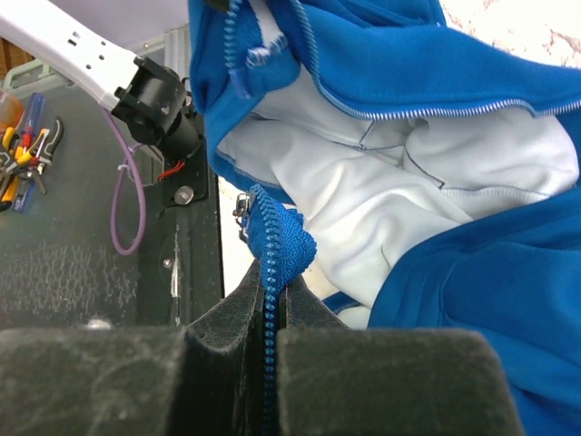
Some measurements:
- What depth would a depth sensor at the camera report for the spot at 76,251? Answer in inches.
- ~21.3 in
- The spot at 438,243 vs the spot at 303,302: is the first one nearer the camera? Return a boolean.
- false
- How far away from the viewer does the spot at 42,16 sit? Answer in inches.
- ~14.4 in
- Camera-to-spot at 324,176 range? Answer in inches.
- ~15.4 in
- Is the distance from the camera to the spot at 409,220 smaller than the distance from the camera to the spot at 218,32? Return a boolean.
- false
